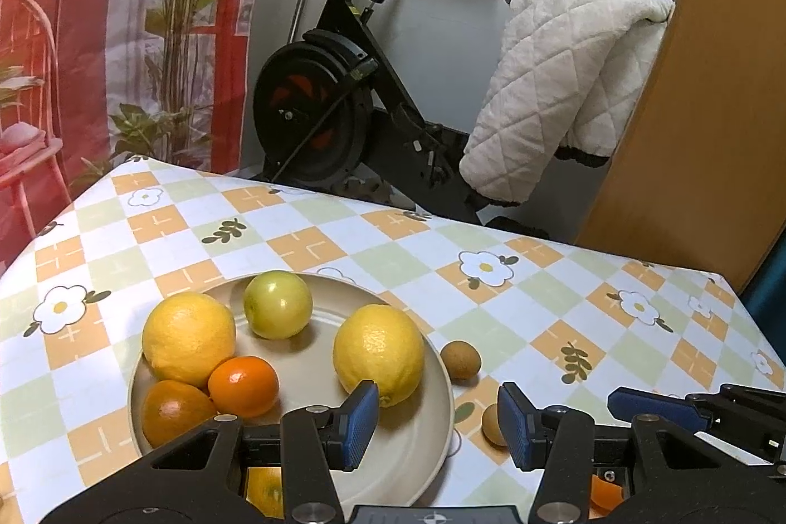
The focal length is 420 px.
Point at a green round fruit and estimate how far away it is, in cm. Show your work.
Pixel: (277, 296)
Endpoints: (278, 270), (278, 339)
Size in the image = 339 - 270 = 69 px
Real size: about 4.4 cm
Depth = focal length * real size / size in the image = 420 * 4.4 / 69 = 26.8 cm
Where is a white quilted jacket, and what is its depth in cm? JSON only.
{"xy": [580, 44], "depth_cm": 60.0}
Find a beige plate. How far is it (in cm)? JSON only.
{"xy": [413, 435], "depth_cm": 23.6}
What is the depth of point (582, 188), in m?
1.16
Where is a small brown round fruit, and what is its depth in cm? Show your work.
Pixel: (462, 362)
Endpoints: (453, 341), (470, 378)
Size in the image = sqrt((470 - 453)^2 + (378 - 341)^2) = 41 px
Real size: about 2.8 cm
Depth = focal length * real size / size in the image = 420 * 2.8 / 41 = 28.7 cm
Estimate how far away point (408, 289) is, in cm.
35.3
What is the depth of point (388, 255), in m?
0.38
